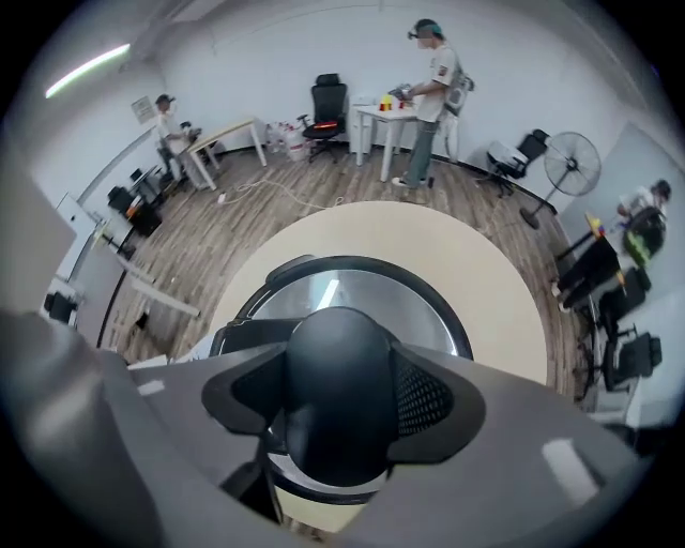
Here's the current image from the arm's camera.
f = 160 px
Query: how much farther is the point at (217, 166) compared to the point at (226, 232)
Result: About 0.95 metres
Query: Find the distance between the point at (230, 158) and the camera.
Result: About 2.80 metres
Query: Determine whether the point at (432, 174) is positioned farther from the camera than the point at (338, 155). Reply YES or NO.
Result: NO
Query: Let me know the depth of the point at (390, 150).
Result: About 1.47 metres
Query: Distance between the point at (390, 150) and the point at (338, 155) please
Result: About 1.13 metres
